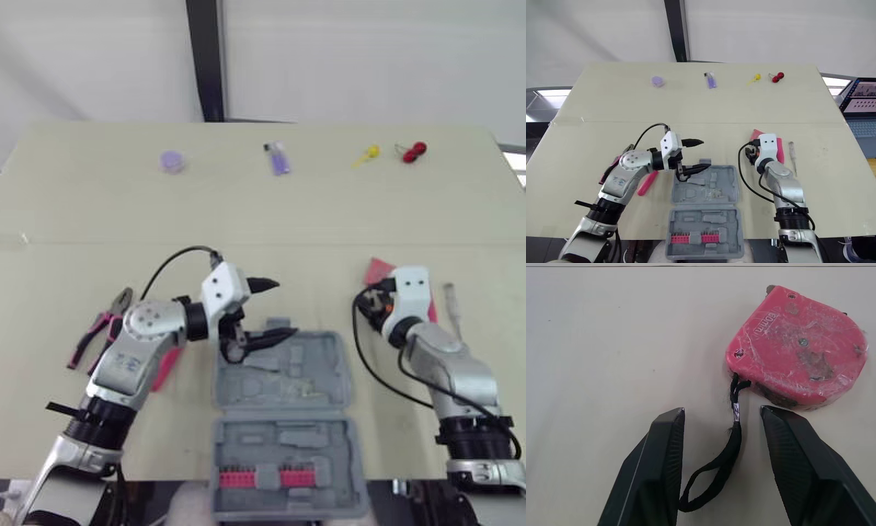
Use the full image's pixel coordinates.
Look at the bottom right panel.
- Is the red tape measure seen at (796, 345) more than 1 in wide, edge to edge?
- yes
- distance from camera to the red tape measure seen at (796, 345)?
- approximately 4 in
